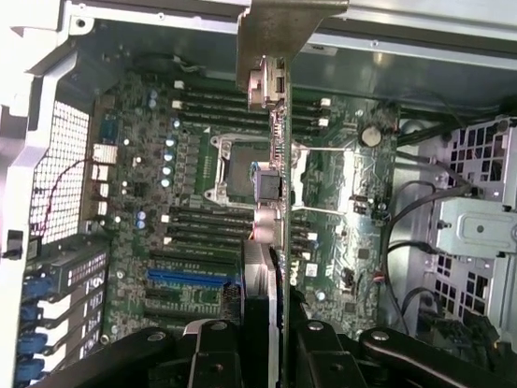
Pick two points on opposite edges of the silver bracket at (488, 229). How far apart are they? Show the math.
Real size ≈ 4.8 cm
Opposite edges: (485, 257), (492, 201)
Size in the image = √((492 - 485)² + (257 - 201)²) = 56 px
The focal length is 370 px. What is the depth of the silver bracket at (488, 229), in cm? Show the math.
Depth = focal length × real size / size in the image = 370 × 4.8 / 56 = 31.7 cm
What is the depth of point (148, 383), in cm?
9.5
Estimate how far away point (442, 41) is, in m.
0.234
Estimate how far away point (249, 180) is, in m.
0.379
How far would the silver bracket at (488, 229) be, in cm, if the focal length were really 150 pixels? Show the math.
Depth = focal length × real size / size in the image = 150 × 4.8 / 56 = 12.9 cm
